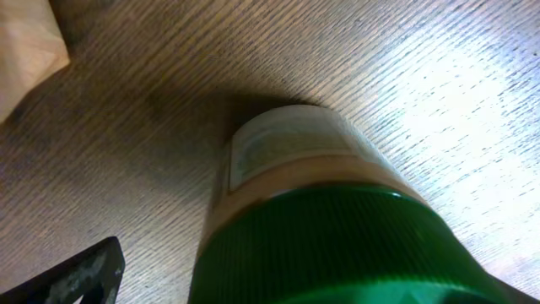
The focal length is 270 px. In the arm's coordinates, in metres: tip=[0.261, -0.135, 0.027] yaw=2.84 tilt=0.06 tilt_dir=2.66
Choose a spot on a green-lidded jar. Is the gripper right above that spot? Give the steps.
Green-lidded jar: pixel (338, 239)
Going straight down, the gripper lands at: (263, 190)
Error right in the image ≈ 0.010 m
Error up in the image ≈ 0.040 m (measured parallel to the ground, though from here the point appears below the landing spot)
Image right, in the arm's axes = (cos(yaw), sin(yaw)) = (cos(2.84), sin(2.84)) = (-0.955, 0.297)
Image up, in the arm's axes = (-sin(yaw), cos(yaw)) = (-0.297, -0.955)
Move = error right × image right + error up × image up = 0.010 × (-0.955, 0.297) + 0.040 × (-0.297, -0.955) = (-0.021, -0.035) m
New position = tip + move = (0.261, -0.135) + (-0.021, -0.035) = (0.240, -0.170) m
Length of the move = √((-0.021)² + (-0.035)²) = 0.041 m
Lined up (within 0.02 m)? 0.041 ≥ 0.02, so no
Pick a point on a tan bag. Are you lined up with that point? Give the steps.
Tan bag: pixel (35, 57)
Going straight down, the gripper lands at: (263, 190)
Error right in the image ≈ -0.076 m
Error up in the image ≈ 0.061 m
Image right, in the arm's axes = (cos(yaw), sin(yaw)) = (cos(2.84), sin(2.84)) = (-0.955, 0.297)
Image up, in the arm's axes = (-sin(yaw), cos(yaw)) = (-0.297, -0.955)
Move = error right × image right + error up × image up = -0.076 × (-0.955, 0.297) + 0.061 × (-0.297, -0.955) = (0.054, -0.081) m
New position = tip + move = (0.261, -0.135) + (0.054, -0.081) = (0.315, -0.216) m
Length of the move = √(0.054² + (-0.081)²) = 0.097 m
Lined up (within 0.02 m)? 0.097 ≥ 0.02, so no
